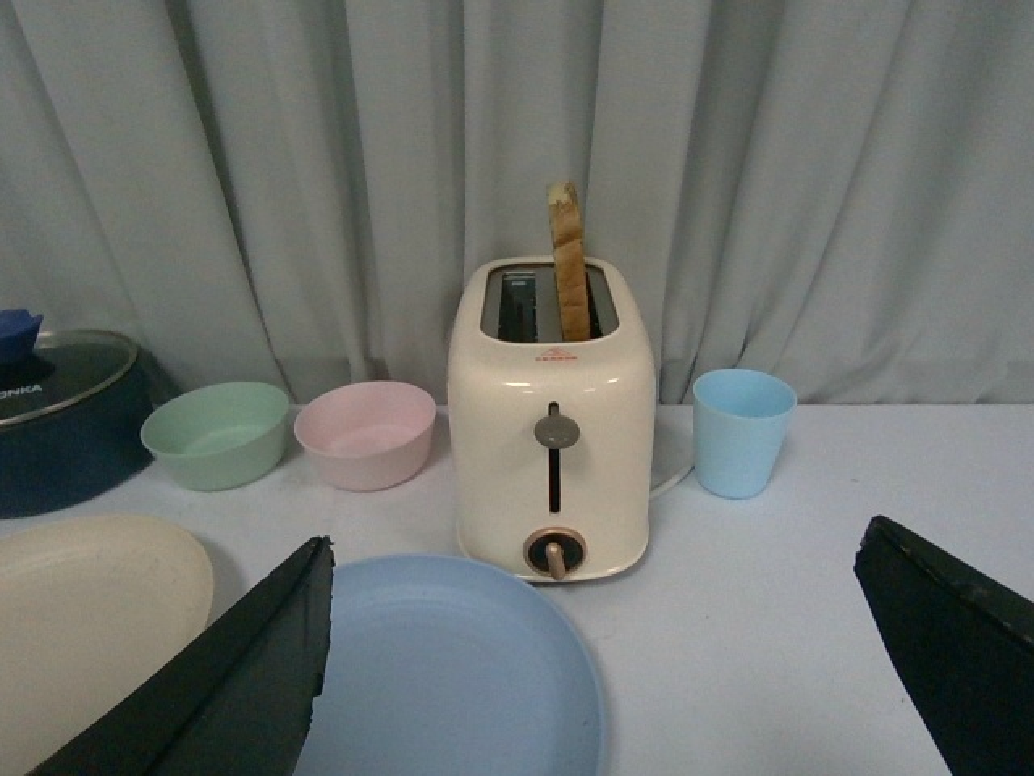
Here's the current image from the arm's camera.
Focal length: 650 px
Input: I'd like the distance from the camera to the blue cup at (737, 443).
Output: About 18.7 inches
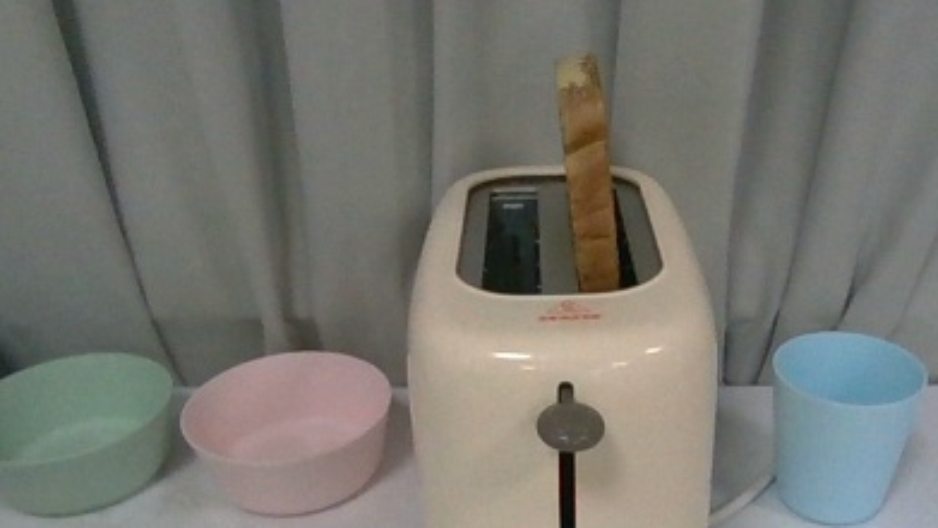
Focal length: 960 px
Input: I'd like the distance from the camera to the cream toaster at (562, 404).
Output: About 14.0 inches
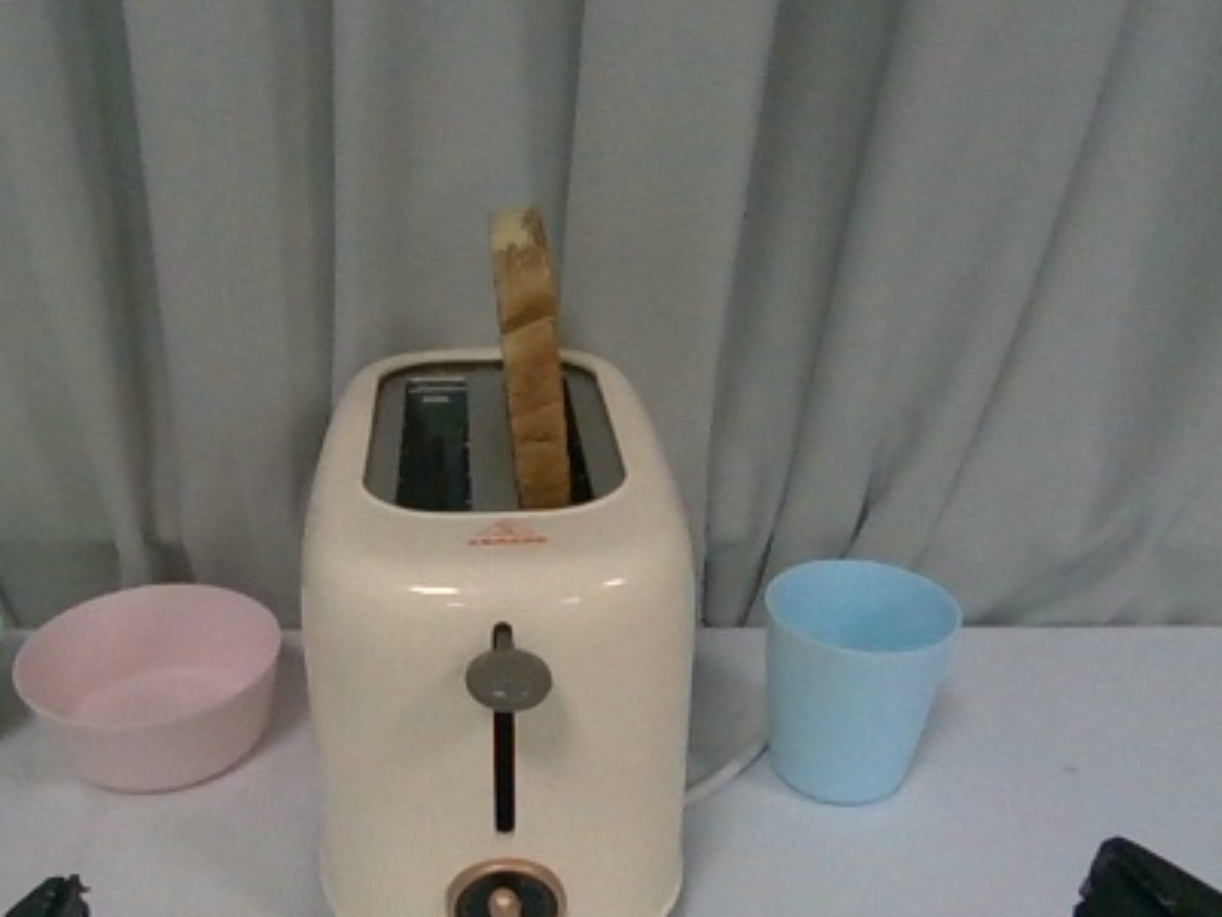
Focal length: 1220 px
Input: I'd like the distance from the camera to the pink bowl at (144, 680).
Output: About 23.4 inches
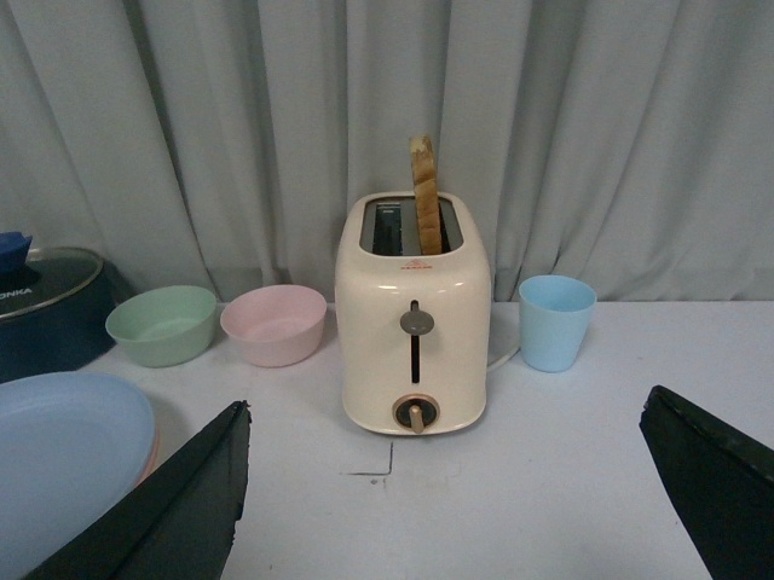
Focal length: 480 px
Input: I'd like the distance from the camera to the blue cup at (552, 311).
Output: About 18.2 inches
